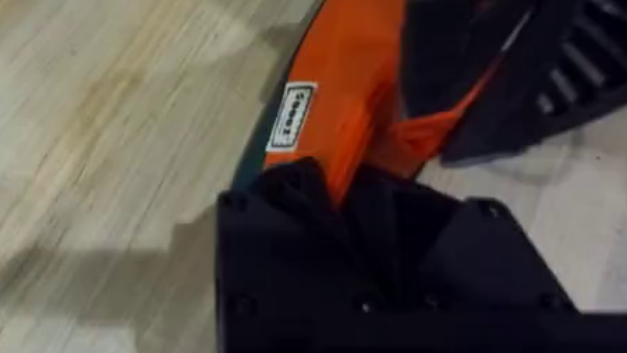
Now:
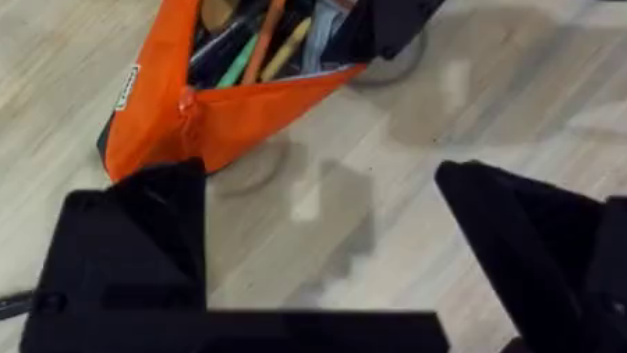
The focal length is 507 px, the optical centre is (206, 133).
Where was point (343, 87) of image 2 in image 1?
hidden
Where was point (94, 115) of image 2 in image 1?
[208, 164]
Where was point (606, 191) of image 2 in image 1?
out of view
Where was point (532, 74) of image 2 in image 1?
out of view
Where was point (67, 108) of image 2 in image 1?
[166, 162]
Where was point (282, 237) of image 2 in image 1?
hidden
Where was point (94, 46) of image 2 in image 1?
[182, 68]
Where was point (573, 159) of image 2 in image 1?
out of view
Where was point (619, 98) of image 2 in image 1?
out of view
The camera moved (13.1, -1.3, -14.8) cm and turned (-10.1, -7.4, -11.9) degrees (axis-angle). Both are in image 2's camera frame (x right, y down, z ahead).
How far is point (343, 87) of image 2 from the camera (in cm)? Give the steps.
Same point in image 1: hidden, so can't triangulate
Depth by eye ~ 42.6 cm
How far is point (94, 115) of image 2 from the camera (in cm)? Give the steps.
Same point in image 1: (208, 164)
Lens distortion: small
Corrected for the turn = (208, 164) rotated by (10.1, 7.4, 11.9) degrees = (277, 81)
Disparity in x = 277 - 94 = 183 px
Pixels from centre = 277 - 206 = 71 px
Depth = (focal length * move right - pixels from centre * move ahead) / disparity = (507 * 13.1 - 71 * (-14.8)) / 183 = (6641.7 - (-1050.8)) / 183 = 7692.5 / 183 = 42.0 cm
